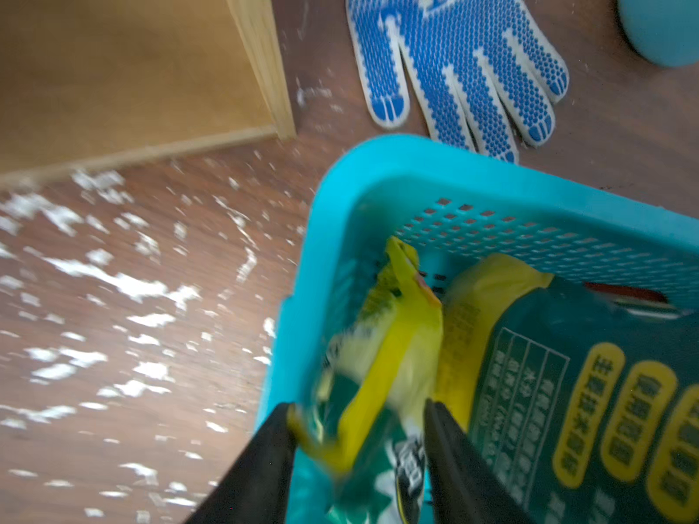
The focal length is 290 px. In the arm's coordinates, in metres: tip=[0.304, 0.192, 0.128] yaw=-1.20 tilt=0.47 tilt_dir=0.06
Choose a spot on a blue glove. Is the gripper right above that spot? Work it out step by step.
Blue glove: pixel (475, 51)
Where the gripper would land: (331, 329)
Error right in the image ≈ 0.101 m
Error up in the image ≈ 0.187 m
Image right, in the arm's axes = (cos(yaw), sin(yaw)) = (cos(-1.20), sin(-1.20)) = (0.362, -0.932)
Image up, in the arm's axes = (-sin(yaw), cos(yaw)) = (0.932, 0.362)
Move = error right · image right + error up · image up = 0.101 · (0.362, -0.932) + 0.187 · (0.932, 0.362) = (0.211, -0.026) m
New position = tip + move = (0.304, 0.192) + (0.211, -0.026) = (0.515, 0.166) m
Distance to move = √(0.211² + (-0.026)²) = 0.213 m
Lined up (within 0.02 m)? 0.213 ≥ 0.02, so no
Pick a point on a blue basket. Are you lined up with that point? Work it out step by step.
Blue basket: pixel (466, 206)
Where the gripper would land: (331, 329)
Error right in the image ≈ 0.051 m
Error up in the image ≈ 0.070 m
Image right, in the arm's axes = (cos(yaw), sin(yaw)) = (cos(-1.20), sin(-1.20)) = (0.362, -0.932)
Image up, in the arm's axes = (-sin(yaw), cos(yaw)) = (0.932, 0.362)
Move = error right · image right + error up · image up = 0.051 · (0.362, -0.932) + 0.070 · (0.932, 0.362) = (0.084, -0.022) m
New position = tip + move = (0.304, 0.192) + (0.084, -0.022) = (0.388, 0.170) m
Distance to move = √(0.084² + (-0.022)²) = 0.087 m
Lined up (within 0.02 m)? 0.087 ≥ 0.02, so no
